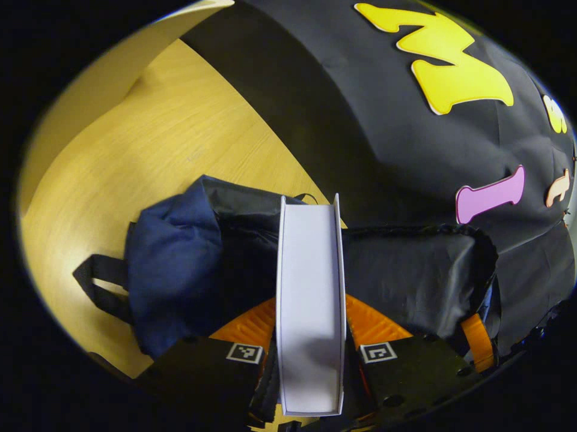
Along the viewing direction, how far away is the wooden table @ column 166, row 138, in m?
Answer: Approximately 0.188 m
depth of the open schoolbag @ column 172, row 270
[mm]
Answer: Approximately 140 mm
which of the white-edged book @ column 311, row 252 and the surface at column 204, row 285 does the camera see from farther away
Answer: The surface at column 204, row 285
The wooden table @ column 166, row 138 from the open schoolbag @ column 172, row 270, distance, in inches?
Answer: Approximately 7.1 in
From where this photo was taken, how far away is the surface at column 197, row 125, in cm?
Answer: Approximately 23.0 cm
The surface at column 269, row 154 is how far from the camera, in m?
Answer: Approximately 0.374 m
